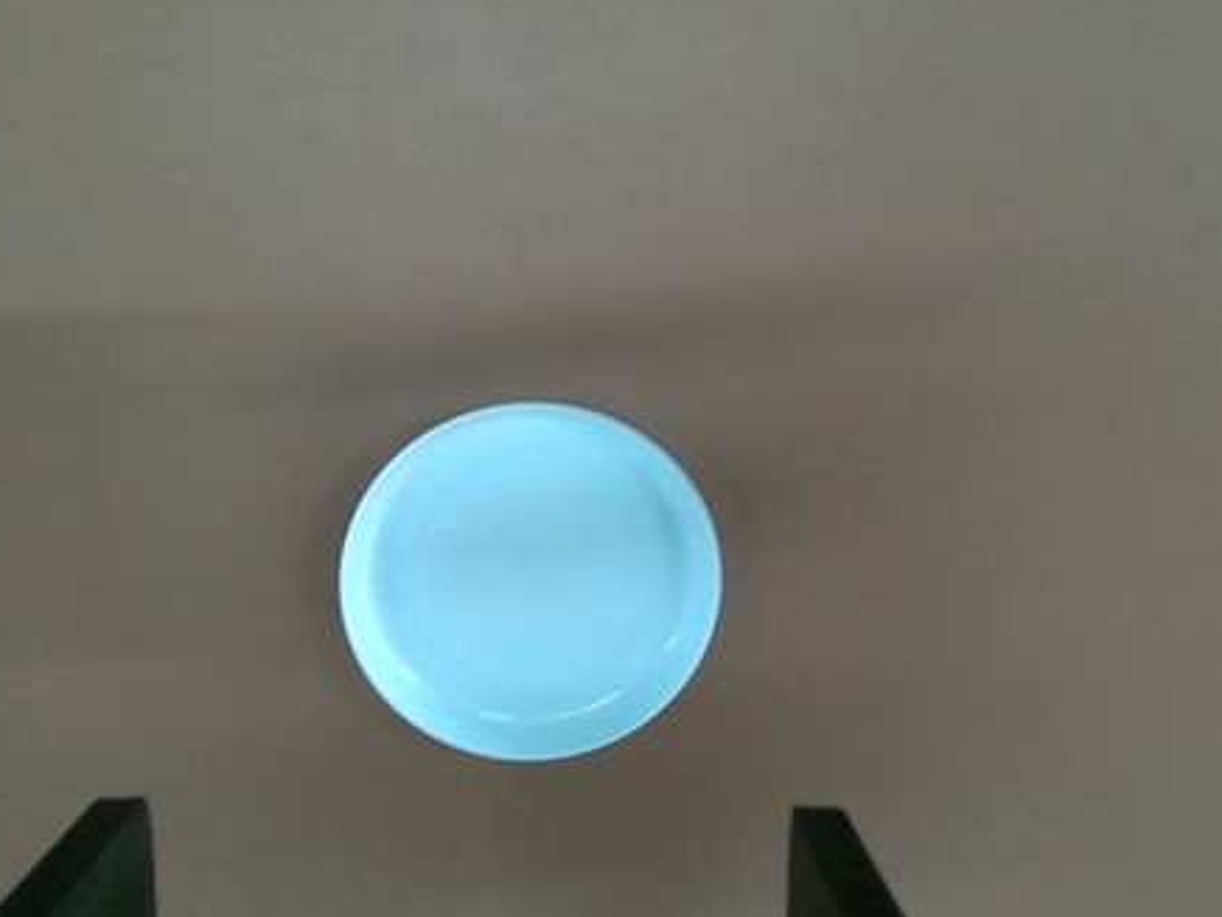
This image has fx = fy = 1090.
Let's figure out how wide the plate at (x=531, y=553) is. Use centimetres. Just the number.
18.7
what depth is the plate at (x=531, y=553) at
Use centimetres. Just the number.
54.2
